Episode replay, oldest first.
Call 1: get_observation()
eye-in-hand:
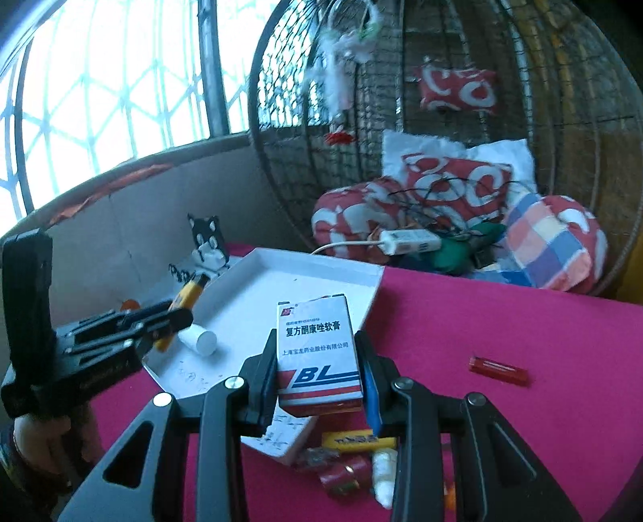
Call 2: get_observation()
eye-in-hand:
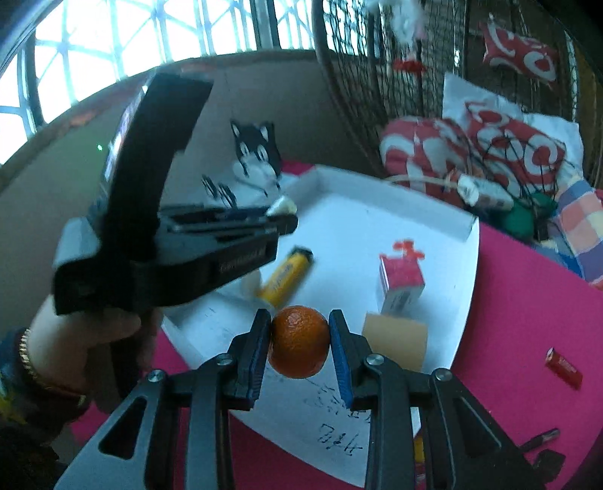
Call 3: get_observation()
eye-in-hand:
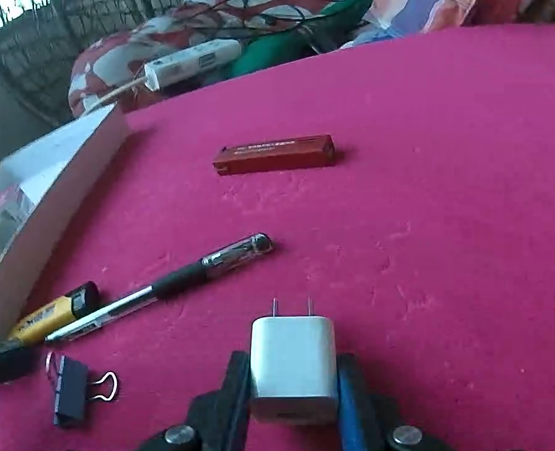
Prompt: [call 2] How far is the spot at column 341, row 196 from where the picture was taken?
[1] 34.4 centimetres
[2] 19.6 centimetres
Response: 1

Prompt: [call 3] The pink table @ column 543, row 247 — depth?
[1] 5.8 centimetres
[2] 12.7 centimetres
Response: 2

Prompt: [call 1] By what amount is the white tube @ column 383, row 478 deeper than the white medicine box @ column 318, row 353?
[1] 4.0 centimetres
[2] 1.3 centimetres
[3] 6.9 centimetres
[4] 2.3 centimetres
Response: 1

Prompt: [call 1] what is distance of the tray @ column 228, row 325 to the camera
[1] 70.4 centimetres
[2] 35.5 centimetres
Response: 2

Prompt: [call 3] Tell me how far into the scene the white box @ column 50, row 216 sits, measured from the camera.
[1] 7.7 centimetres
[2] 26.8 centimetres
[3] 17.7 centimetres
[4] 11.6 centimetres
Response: 2

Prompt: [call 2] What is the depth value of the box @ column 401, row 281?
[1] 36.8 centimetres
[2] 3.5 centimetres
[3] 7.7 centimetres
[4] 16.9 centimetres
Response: 4

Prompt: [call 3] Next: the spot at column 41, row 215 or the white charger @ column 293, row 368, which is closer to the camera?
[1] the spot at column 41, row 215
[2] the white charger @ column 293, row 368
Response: 2

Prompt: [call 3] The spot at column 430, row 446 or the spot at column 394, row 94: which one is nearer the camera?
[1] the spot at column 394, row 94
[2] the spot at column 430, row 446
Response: 2

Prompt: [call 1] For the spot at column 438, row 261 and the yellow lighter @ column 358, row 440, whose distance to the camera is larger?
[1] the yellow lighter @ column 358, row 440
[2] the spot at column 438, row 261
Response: 2

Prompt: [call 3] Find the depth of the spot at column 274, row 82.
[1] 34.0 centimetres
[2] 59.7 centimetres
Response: 1

